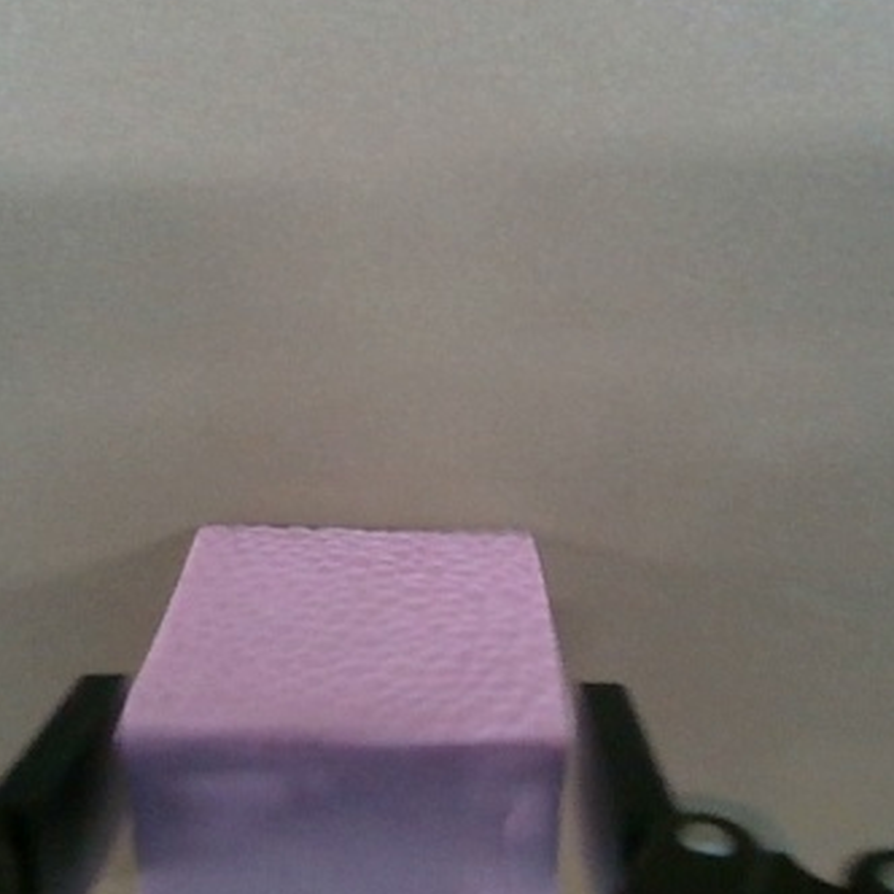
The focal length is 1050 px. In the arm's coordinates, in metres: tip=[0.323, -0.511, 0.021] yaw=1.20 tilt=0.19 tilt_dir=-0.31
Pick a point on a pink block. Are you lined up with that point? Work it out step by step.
Pink block: at (354, 644)
Going straight down, the gripper lands at: (352, 756)
Gap right in the image ≈ 0.002 m
Gap up in the image ≈ 0.025 m
Image right, in the arm's axes = (cos(yaw), sin(yaw)) = (cos(1.20), sin(1.20)) = (0.362, 0.932)
Image up, in the arm's axes = (-sin(yaw), cos(yaw)) = (-0.932, 0.362)
Move = gap right · image right + gap up · image up = 0.002 · (0.362, 0.932) + 0.025 · (-0.932, 0.362) = (-0.023, 0.011) m
Target = tip + move = (0.323, -0.511) + (-0.023, 0.011) = (0.300, -0.500) m
Length of the move = √((-0.023)² + 0.011²) = 0.025 m
Lined up (within 0.02 m)? 0.025 ≥ 0.02, so no
